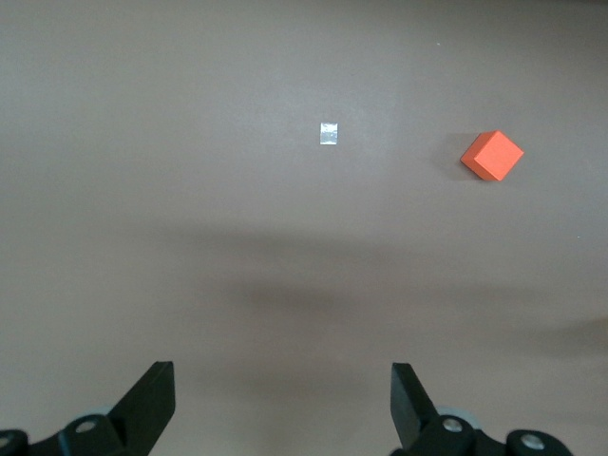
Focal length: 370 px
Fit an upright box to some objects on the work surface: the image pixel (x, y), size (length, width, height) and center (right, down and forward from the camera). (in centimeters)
- orange cube: [492, 155]; [5.8, 5.7, 4.9]; [25.5, -10.0, 51.2] cm

